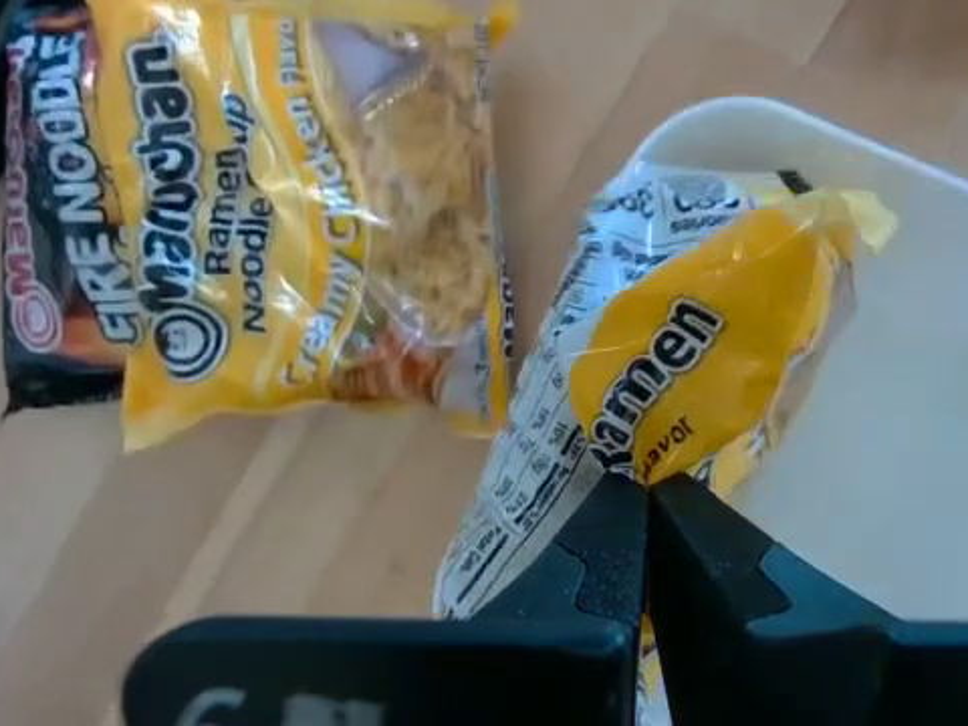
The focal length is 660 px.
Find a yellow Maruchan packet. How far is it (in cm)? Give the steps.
Location: (299, 154)
Opposite edges: (128, 224), (495, 224)
Size in pixels = 495 - 128 = 367 px
Actual size ~ 9.9 cm
Depth = focal length * actual size / size in pixels = 660 * 9.9 / 367 = 17.8 cm
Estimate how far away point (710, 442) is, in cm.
9.5
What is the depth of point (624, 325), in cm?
9.9
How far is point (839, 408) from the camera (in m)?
0.203
